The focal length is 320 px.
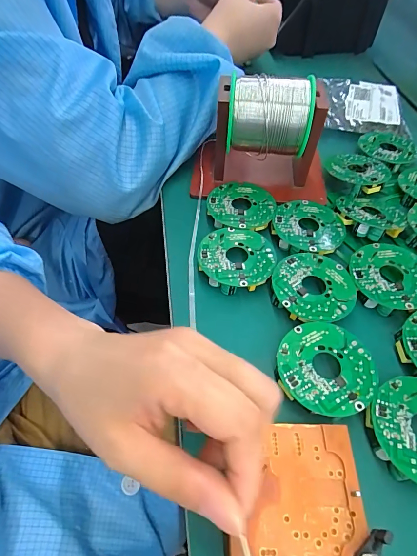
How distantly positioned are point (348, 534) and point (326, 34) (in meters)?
0.64

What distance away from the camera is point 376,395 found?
0.668 feet

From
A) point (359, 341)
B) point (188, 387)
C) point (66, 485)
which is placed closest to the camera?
point (188, 387)

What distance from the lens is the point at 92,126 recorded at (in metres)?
0.28

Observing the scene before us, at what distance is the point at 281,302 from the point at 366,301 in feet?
0.23

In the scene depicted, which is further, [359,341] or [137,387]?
[359,341]

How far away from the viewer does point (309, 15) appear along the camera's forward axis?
48.6 cm

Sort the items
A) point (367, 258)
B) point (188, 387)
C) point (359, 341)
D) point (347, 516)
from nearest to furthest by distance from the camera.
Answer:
point (188, 387) → point (347, 516) → point (359, 341) → point (367, 258)

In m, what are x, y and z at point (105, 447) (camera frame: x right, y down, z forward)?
(-0.044, 0.072, 0.133)

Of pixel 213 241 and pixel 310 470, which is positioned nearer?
pixel 310 470

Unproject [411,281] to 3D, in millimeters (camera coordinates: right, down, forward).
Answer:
(162, 3, 256)

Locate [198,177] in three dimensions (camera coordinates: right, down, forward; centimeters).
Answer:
(-1.1, -10.5, 34.5)

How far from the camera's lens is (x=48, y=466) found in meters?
0.30

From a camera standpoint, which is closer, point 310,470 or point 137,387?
point 137,387

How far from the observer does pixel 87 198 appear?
12.30 inches

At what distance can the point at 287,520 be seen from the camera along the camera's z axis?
162 millimetres

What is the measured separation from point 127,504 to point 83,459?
0.205 ft

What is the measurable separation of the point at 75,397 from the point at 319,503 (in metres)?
0.14

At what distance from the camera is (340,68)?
57.5cm

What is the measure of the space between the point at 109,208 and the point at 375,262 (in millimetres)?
250

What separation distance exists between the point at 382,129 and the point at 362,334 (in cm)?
29.0

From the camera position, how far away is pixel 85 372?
0.14 metres

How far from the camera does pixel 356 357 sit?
0.22 m
